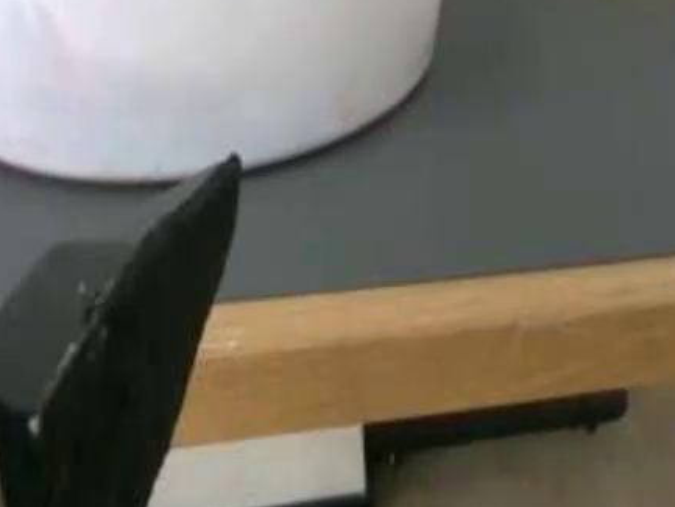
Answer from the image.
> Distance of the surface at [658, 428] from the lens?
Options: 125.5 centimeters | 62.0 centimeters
125.5 centimeters
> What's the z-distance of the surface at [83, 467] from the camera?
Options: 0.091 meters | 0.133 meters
0.091 meters
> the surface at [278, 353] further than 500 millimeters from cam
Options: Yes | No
No
